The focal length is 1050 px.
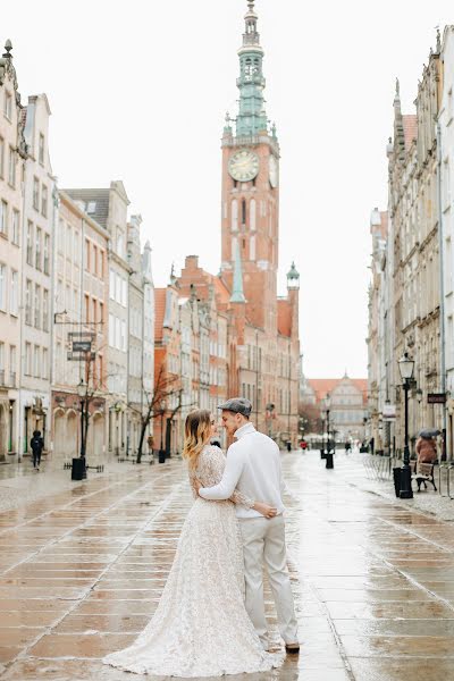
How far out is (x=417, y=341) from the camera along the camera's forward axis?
5306 cm

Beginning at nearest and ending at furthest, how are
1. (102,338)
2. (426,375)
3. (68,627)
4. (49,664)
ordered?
(49,664)
(68,627)
(426,375)
(102,338)

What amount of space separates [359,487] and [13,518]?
46.3 ft

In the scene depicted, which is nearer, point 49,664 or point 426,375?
point 49,664

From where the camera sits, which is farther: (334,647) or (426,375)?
(426,375)

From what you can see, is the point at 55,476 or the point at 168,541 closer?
the point at 168,541

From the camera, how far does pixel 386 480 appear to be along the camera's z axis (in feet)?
113

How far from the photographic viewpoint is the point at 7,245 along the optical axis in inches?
1804

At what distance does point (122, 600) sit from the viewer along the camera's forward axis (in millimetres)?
9852

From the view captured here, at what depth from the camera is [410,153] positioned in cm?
5694

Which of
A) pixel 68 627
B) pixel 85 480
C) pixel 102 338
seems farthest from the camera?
pixel 102 338

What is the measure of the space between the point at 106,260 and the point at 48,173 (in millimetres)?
13937

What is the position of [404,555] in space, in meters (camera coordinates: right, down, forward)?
(2.28, 2.76, 13.50)

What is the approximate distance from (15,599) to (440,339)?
36047mm

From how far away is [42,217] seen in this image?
5212 centimetres

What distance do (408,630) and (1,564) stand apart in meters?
5.74

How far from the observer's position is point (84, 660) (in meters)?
7.26

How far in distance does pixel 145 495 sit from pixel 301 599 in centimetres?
1674

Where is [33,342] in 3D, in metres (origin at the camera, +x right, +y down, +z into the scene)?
(-9.28, 0.08, 50.38)

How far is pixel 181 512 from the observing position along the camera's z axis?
20.6 metres

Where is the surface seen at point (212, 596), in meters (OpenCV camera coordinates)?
(-0.10, 1.73, 7.12)

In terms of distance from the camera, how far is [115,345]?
6894 centimetres

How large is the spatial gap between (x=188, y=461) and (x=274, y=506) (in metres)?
0.68
